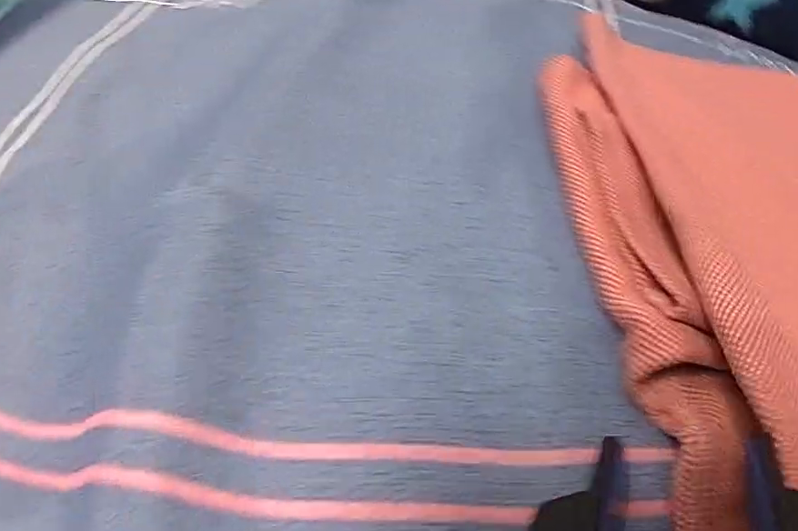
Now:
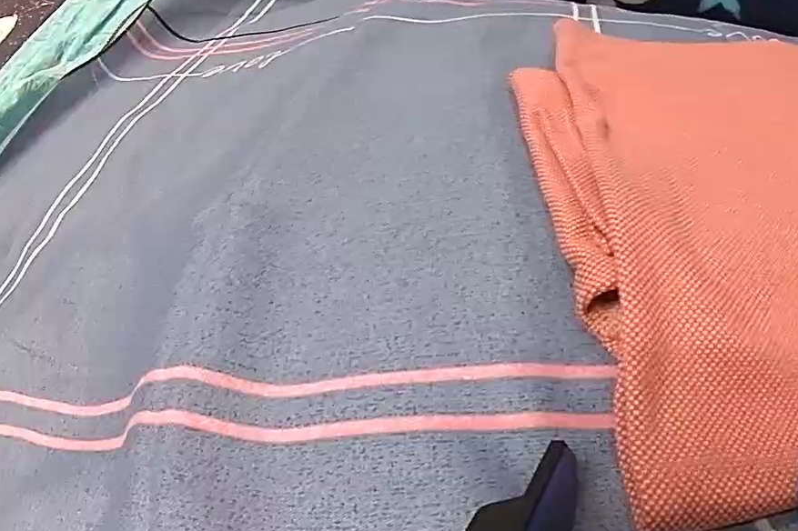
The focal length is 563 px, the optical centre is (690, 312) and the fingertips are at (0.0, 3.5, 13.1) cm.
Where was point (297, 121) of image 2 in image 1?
[285, 89]
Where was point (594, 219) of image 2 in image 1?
[652, 271]
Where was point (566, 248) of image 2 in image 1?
[614, 305]
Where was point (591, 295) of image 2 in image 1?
[650, 369]
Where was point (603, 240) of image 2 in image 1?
[664, 299]
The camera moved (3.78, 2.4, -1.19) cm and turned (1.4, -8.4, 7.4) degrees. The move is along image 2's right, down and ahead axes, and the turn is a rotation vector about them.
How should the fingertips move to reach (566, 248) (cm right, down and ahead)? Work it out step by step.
Same point in image 1: (614, 305)
Lens distortion: small
With the camera's turn undone = (614, 305) rotated by (-1.4, 8.4, -7.4) degrees = (697, 323)
Shift in x = 697 - 566 = 131 px
Pixels from centre = 697 - 690 = 7 px
Depth = (focal length × move right - pixels from centre × move ahead) / shift = (563 × 3.78 - 7 × (-1.19)) / 131 = (2128.14 - (-8.33)) / 131 = 2136.47 / 131 = 16.3 cm
Right of the camera = (x - centre x) × depth / focal length = (566 - 690) × 16.3 / 563 = -3.6 cm
Down from the camera = (y - centre y) × depth / focal length = (248 - 312) × 16.3 / 563 = -1.9 cm
From the fingertips = (right, down, depth) - fingertips = (-3.6, -1.9, 16.3) - (0.0, 3.5, 13.1) = (-3.6, -5.4, 3.2) cm
If I closed now, would that point be between the fingertips? no
